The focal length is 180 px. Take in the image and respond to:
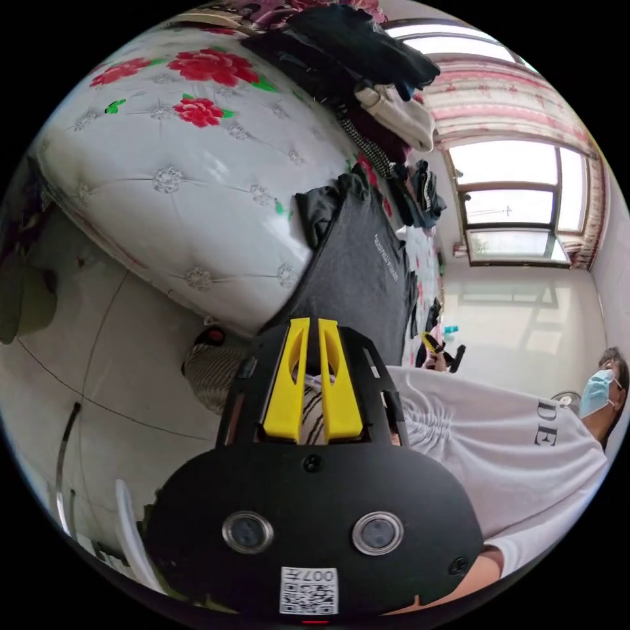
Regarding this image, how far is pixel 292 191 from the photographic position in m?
0.31

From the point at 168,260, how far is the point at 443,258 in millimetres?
3420

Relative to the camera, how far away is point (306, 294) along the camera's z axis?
33.0cm

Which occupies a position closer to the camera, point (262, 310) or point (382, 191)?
point (262, 310)

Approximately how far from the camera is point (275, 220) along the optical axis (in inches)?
10.93

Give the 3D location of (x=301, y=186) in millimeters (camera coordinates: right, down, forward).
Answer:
(-34, -276, 325)

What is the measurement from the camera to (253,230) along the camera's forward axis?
0.25 meters

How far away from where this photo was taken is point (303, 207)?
313 mm

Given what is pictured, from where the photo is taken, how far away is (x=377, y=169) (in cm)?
64.2

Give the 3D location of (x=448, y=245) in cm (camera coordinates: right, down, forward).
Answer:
(204.0, -115.8, 231.7)

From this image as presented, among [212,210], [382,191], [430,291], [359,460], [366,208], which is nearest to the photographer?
[359,460]

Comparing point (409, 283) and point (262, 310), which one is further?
point (409, 283)

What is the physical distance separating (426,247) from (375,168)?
1227mm

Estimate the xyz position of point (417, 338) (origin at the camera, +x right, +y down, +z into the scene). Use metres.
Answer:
(0.662, 0.124, 1.117)

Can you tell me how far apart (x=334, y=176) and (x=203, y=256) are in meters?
0.41

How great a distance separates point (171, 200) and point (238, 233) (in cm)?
10.5

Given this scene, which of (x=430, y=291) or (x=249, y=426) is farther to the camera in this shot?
(x=430, y=291)

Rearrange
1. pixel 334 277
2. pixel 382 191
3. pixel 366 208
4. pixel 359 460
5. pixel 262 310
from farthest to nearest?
pixel 382 191 → pixel 366 208 → pixel 334 277 → pixel 262 310 → pixel 359 460

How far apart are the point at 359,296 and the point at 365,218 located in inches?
9.98

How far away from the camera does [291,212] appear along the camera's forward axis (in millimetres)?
305

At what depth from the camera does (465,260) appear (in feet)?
7.46

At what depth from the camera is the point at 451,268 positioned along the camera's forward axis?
256.1 cm

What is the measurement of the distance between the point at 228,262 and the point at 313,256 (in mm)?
170
